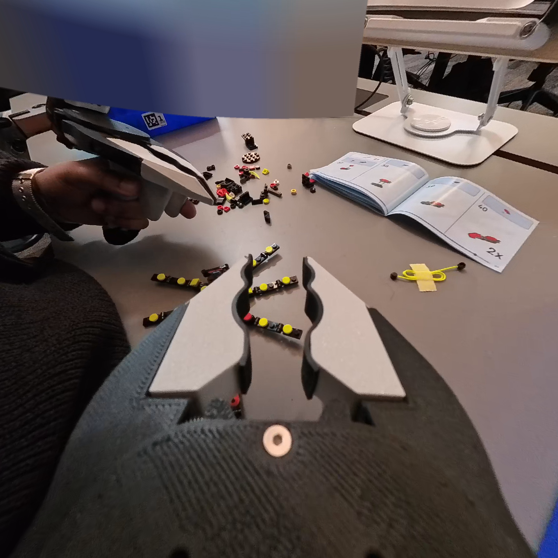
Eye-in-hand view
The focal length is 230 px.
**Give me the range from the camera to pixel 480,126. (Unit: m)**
Somewhere near 0.379 m.

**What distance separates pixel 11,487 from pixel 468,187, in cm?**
~46.4 cm

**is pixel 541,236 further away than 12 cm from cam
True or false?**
True.

